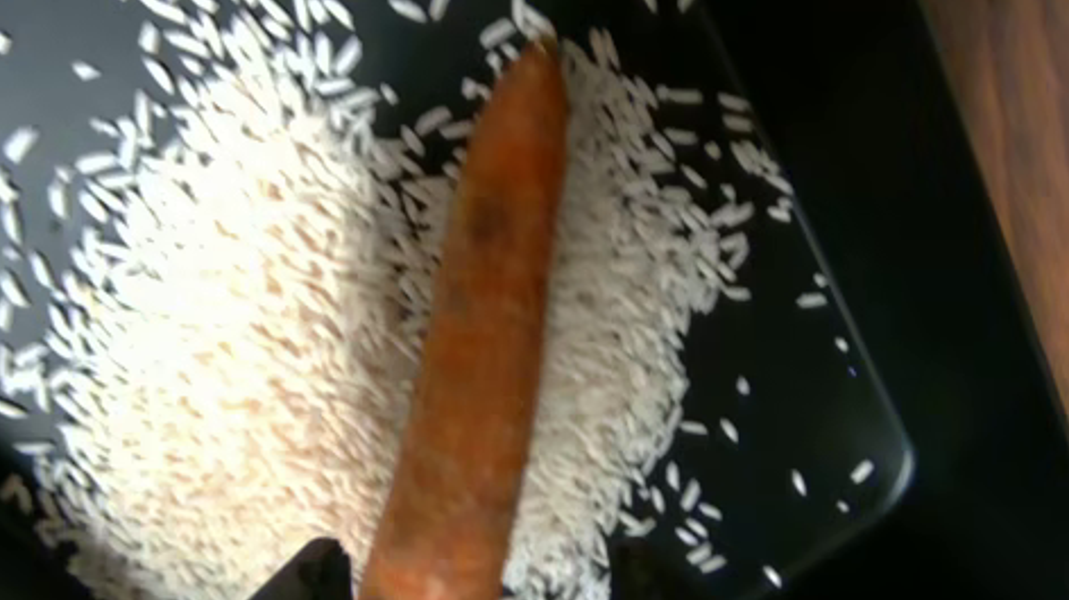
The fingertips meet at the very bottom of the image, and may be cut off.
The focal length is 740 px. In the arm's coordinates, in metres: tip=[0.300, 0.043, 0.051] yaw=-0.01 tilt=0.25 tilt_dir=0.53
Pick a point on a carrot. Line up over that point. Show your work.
Carrot: at (445, 533)
Where the gripper would land: (420, 436)
Offset right in the picture ≈ 0.003 m
Offset up in the picture ≈ -0.017 m
Picture right, in the arm's axes = (cos(yaw), sin(yaw)) = (cos(-0.01), sin(-0.01)) = (1.000, -0.010)
Picture up, in the arm's axes = (-sin(yaw), cos(yaw)) = (0.010, 1.000)
Move = offset right * picture right + offset up * picture up = 0.003 * (1.000, -0.010) + (-0.017) * (0.010, 1.000) = (0.003, -0.017) m
Target = tip + move = (0.300, 0.043) + (0.003, -0.017) = (0.303, 0.026) m
Distance to move = sqrt(0.003^2 + (-0.017)^2) = 0.017 m
Lined up already (within 0.02 m)? 0.017 < 0.02, so yes
